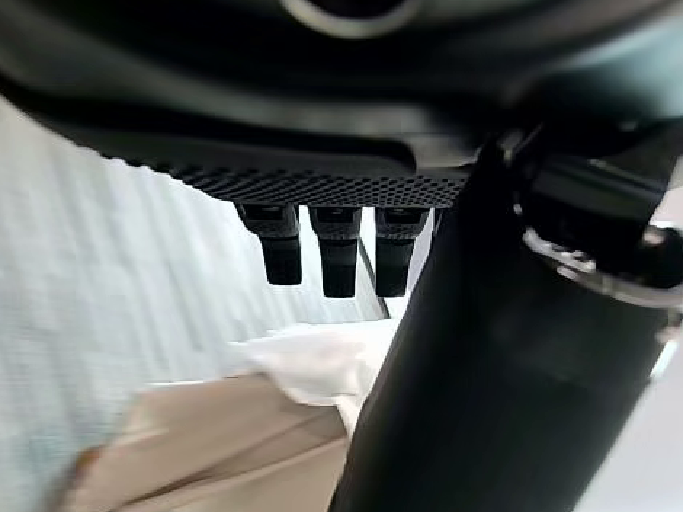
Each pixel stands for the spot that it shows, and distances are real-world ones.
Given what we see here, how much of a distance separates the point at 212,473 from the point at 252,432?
0.252 ft

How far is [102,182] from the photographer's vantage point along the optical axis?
92.5cm

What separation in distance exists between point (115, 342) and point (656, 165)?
0.874m

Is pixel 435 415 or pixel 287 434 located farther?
pixel 287 434

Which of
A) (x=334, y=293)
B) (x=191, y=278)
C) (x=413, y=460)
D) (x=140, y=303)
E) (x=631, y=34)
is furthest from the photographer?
(x=191, y=278)

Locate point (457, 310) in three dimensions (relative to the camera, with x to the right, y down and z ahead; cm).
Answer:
(1.6, 0.8, 5.9)

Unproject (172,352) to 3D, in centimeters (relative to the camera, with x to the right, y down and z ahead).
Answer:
(-34.0, 19.7, 90.1)

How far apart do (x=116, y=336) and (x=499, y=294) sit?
2.834 ft

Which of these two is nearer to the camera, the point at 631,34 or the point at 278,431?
the point at 631,34

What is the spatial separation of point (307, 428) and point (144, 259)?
583 millimetres

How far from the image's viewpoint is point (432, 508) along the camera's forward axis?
0.065 metres

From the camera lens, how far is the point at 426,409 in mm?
63

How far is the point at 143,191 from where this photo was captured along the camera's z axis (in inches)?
40.13

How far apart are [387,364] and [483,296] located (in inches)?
1.01

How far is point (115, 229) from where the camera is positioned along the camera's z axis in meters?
0.907

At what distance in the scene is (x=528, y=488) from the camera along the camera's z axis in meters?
0.060

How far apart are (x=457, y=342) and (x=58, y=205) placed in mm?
911

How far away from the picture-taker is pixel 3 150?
2.505ft

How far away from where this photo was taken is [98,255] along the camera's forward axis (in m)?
0.842

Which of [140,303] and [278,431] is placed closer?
[278,431]

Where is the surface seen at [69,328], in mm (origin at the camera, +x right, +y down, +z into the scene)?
(-430, 116, 724)

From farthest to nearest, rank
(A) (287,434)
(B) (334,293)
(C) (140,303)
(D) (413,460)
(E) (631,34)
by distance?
(C) (140,303) → (A) (287,434) → (B) (334,293) → (D) (413,460) → (E) (631,34)

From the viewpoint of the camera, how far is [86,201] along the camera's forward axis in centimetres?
87.2
